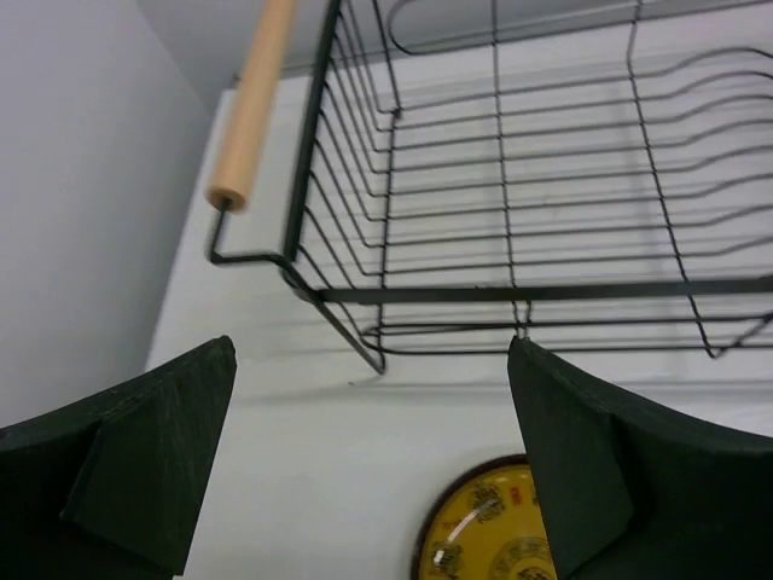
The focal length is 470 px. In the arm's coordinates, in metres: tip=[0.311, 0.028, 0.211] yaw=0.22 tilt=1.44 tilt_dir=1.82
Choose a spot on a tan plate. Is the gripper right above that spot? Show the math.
Tan plate: pixel (484, 528)
Where the gripper would land: (448, 475)
Offset right in the picture ≈ 0.020 m
Offset up in the picture ≈ -0.034 m
Picture right, in the arm's axes = (cos(yaw), sin(yaw)) = (cos(0.22), sin(0.22)) = (0.976, 0.218)
Picture up, in the arm's axes = (-sin(yaw), cos(yaw)) = (-0.218, 0.976)
Move = offset right × picture right + offset up × picture up = 0.020 × (0.976, 0.218) + (-0.034) × (-0.218, 0.976) = (0.027, -0.029) m
Goal = tip + move = (0.311, 0.028) + (0.027, -0.029) = (0.338, -0.001) m
Length of the move = √(0.027² + (-0.029)²) = 0.040 m
Lined up (within 0.02 m)? 0.040 ≥ 0.02, so no
